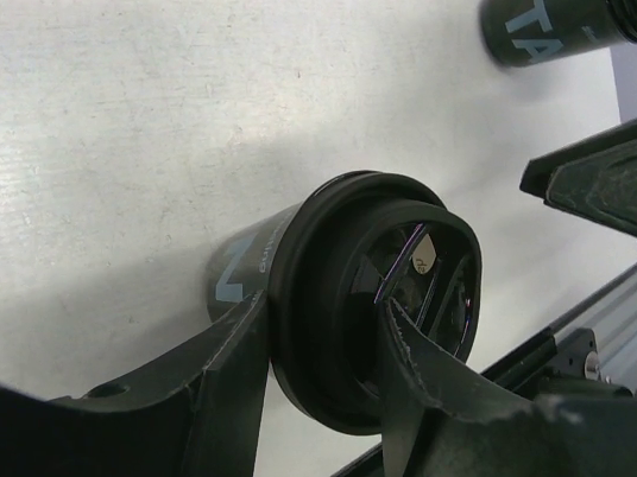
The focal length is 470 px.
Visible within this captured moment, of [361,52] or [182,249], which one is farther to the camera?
[361,52]

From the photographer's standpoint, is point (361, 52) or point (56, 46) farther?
point (361, 52)

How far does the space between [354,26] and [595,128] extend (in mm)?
309

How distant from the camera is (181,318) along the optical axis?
216 millimetres

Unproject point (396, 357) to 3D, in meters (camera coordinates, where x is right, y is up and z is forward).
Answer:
(0.016, -0.024, 0.092)

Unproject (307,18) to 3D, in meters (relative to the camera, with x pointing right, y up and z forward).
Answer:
(-0.006, 0.123, 0.263)

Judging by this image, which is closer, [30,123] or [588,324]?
[30,123]

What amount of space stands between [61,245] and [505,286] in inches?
11.94

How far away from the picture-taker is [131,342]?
8.02 inches

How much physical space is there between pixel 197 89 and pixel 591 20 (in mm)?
244

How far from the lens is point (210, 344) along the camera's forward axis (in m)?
0.10

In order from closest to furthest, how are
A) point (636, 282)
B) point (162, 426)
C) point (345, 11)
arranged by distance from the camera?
point (162, 426) → point (345, 11) → point (636, 282)

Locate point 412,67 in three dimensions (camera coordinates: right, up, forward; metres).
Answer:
(0.063, 0.113, 0.308)

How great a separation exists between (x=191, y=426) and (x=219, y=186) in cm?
17.0

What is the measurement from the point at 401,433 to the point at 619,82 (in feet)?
2.01

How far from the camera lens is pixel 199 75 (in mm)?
226

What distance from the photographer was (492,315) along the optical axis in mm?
348

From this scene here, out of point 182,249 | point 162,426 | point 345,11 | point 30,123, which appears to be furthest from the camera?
point 345,11

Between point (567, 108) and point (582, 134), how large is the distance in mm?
37

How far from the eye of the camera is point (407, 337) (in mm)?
104

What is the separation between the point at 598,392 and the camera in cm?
32.0

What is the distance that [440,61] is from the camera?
1.063 ft

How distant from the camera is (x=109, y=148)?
0.20 metres
